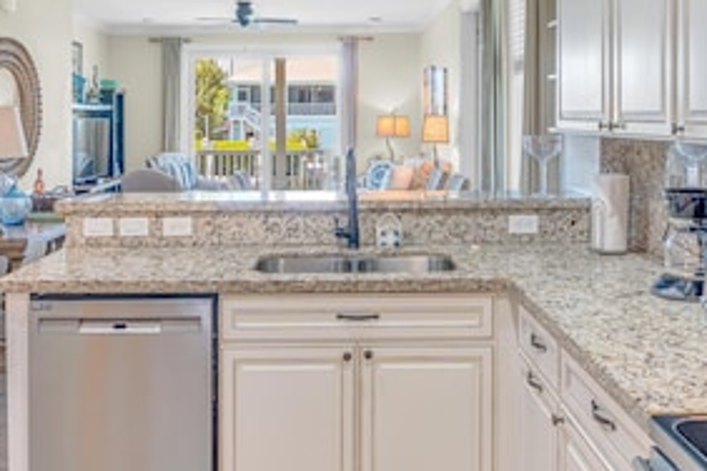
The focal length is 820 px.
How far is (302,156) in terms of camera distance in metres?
10.7

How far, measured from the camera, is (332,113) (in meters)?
10.6

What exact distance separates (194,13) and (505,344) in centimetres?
741

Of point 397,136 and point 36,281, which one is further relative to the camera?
point 397,136

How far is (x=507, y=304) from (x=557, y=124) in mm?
818

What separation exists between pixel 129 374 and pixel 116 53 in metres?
8.67

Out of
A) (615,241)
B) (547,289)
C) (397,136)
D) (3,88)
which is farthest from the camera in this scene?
(397,136)

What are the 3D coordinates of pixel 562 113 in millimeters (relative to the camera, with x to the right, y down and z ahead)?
(762, -447, 2941)

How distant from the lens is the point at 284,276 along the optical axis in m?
2.55

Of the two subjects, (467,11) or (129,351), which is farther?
(467,11)

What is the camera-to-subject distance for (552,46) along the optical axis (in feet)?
11.9

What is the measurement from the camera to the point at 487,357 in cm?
257

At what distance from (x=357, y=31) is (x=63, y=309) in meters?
8.37

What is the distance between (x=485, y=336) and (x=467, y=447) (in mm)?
343

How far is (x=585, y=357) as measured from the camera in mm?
1742

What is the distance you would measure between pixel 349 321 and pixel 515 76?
3.12m

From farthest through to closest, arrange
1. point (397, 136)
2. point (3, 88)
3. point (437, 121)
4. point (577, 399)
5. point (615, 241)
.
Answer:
point (397, 136) → point (437, 121) → point (3, 88) → point (615, 241) → point (577, 399)

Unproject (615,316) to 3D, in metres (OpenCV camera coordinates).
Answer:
(0.64, 0.19, 2.04)

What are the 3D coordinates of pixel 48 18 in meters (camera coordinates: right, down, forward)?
(-2.30, -1.65, 6.08)

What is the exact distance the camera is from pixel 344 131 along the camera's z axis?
1059cm

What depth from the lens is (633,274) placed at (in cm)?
258

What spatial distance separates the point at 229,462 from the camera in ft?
8.62

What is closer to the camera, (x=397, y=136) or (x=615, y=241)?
(x=615, y=241)
